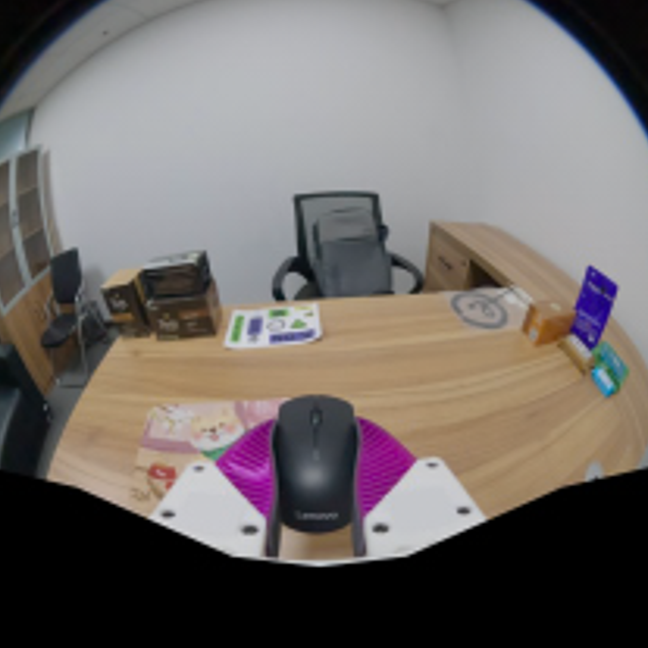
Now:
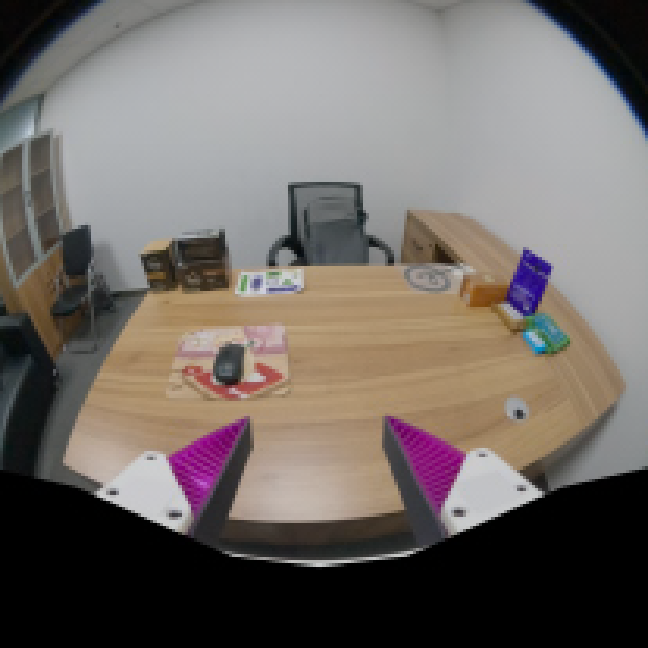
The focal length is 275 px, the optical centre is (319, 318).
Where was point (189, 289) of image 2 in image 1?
[164, 336]
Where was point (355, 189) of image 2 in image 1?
[371, 199]
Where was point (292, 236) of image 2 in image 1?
[301, 257]
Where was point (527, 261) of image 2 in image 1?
[592, 281]
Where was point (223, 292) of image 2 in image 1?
[209, 342]
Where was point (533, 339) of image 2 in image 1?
[603, 378]
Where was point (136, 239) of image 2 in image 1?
[128, 264]
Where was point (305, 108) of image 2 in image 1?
[308, 110]
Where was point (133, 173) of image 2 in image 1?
[122, 191]
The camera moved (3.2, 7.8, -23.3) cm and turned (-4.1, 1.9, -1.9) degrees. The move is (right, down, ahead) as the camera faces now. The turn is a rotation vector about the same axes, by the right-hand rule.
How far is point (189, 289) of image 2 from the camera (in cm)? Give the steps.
Same point in image 1: (164, 336)
Lens distortion: too large to triangulate
Depth ≈ 76.1 cm
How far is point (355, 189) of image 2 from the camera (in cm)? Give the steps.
Same point in image 1: (371, 199)
Lens distortion: too large to triangulate
Depth ≈ 145.1 cm
